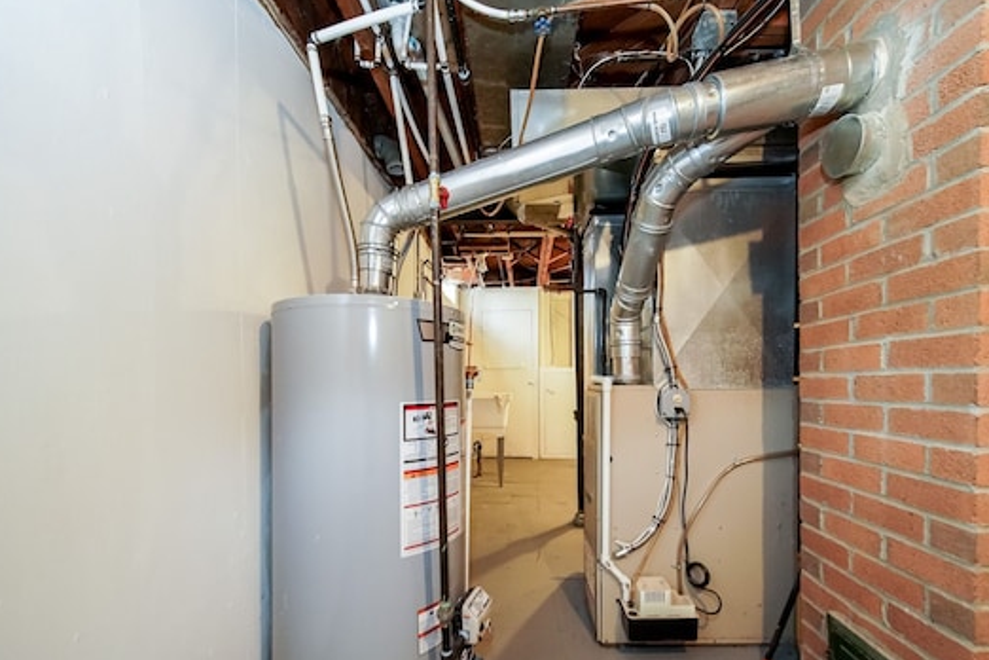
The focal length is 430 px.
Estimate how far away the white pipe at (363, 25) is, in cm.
123.5
